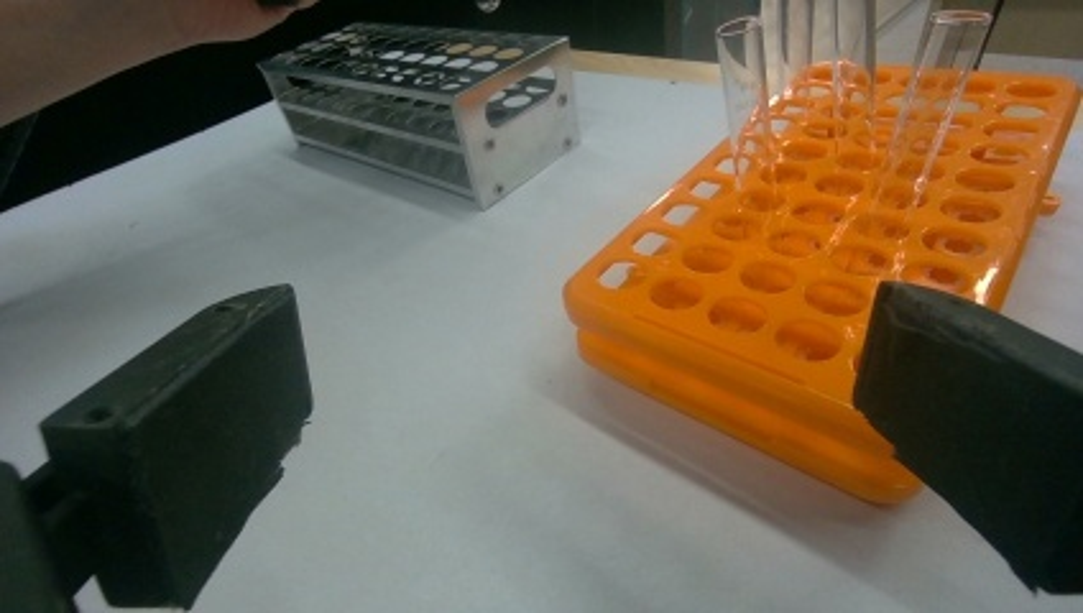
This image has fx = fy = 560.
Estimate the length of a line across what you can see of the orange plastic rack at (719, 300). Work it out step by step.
Physical span ~ 12.7 cm
Edge pixels: (699, 161), (999, 305)
Span in pixels = sqrt((999 - 699)**2 + (305 - 161)**2) = 333 px
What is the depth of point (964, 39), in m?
0.168
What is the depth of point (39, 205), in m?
0.478
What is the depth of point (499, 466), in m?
0.208
